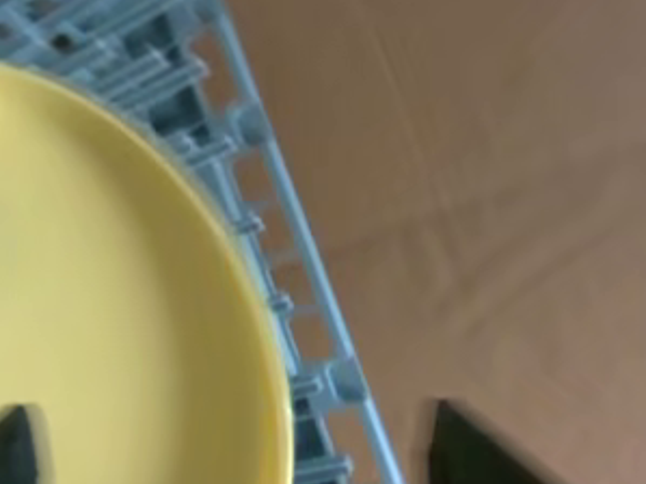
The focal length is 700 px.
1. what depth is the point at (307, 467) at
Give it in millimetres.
485
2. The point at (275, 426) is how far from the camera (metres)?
0.171
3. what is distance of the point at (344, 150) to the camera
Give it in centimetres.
61.6
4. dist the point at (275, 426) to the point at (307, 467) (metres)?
0.332
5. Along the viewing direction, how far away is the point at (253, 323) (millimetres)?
169
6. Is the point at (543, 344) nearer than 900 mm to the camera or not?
Yes.
